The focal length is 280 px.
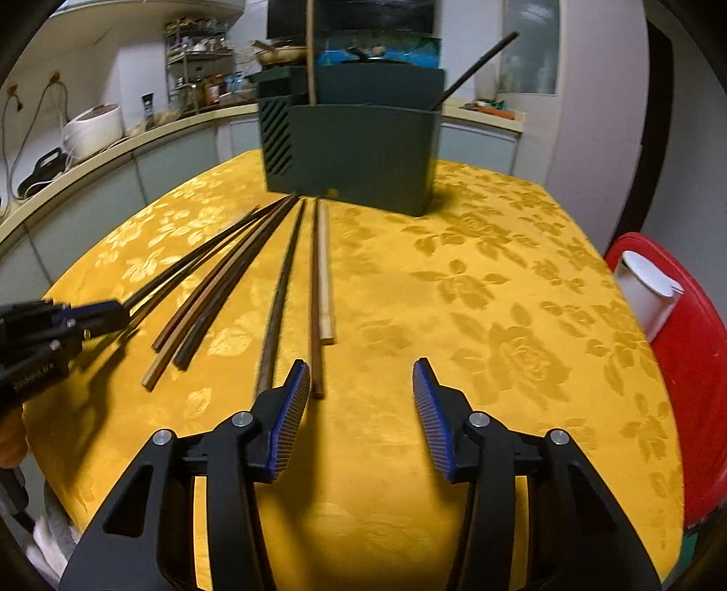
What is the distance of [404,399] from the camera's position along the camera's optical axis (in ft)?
0.44

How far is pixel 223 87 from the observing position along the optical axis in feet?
3.43

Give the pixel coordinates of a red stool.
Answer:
(691, 387)

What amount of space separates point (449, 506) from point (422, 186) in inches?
10.52

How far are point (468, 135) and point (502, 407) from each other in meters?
0.95

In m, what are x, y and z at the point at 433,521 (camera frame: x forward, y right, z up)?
(0.086, 0.030, -0.093)

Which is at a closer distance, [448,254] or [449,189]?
[448,254]

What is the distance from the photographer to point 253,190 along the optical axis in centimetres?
34.6

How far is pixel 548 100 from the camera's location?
19.62 inches

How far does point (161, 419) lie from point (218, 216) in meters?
0.24

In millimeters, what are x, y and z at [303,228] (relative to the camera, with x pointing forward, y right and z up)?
(259, -55, 67)

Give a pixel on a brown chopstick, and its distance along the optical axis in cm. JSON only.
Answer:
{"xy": [315, 296], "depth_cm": 18.5}

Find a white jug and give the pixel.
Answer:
[645, 291]

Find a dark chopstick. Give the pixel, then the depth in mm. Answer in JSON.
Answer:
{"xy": [280, 296], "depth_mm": 183}

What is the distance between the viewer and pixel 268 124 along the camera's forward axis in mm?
272

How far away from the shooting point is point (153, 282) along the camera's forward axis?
0.17 metres

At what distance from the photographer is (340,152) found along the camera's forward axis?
0.879 ft

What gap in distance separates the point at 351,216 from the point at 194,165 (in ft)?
3.25

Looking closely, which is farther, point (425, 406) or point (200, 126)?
point (200, 126)

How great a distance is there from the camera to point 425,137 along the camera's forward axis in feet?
0.75

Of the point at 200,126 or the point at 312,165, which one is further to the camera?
the point at 200,126
